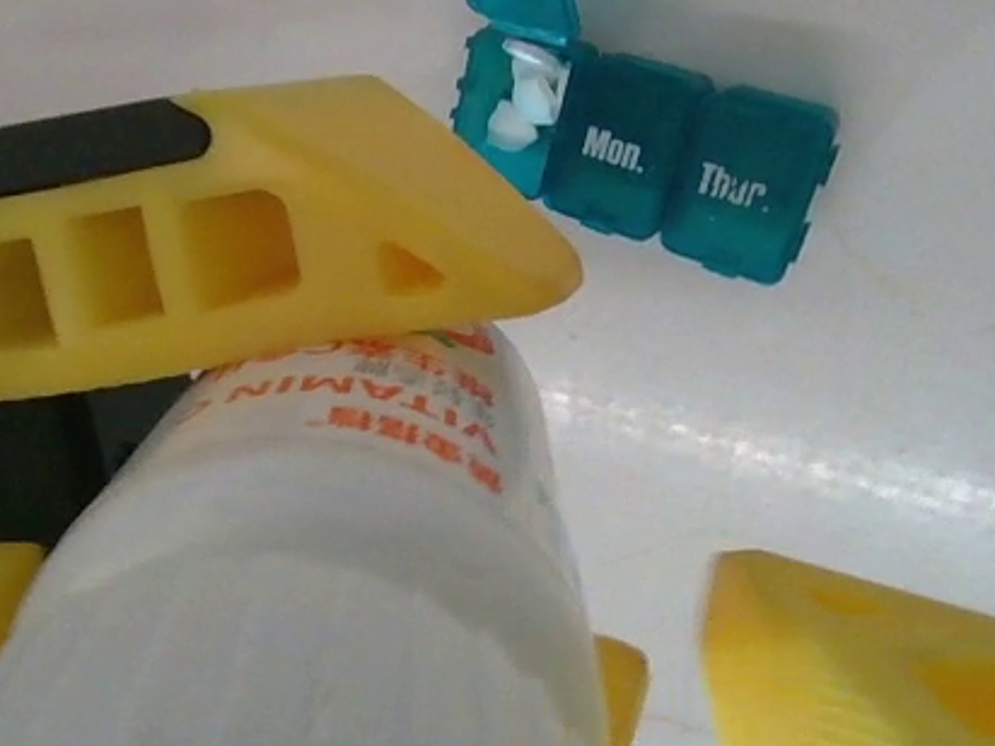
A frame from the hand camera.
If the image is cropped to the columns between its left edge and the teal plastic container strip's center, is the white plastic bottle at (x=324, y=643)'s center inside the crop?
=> yes
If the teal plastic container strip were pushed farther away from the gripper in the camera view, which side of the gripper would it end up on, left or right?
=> right
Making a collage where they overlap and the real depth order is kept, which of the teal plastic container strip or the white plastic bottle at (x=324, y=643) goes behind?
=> the teal plastic container strip
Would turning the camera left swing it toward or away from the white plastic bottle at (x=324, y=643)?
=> toward
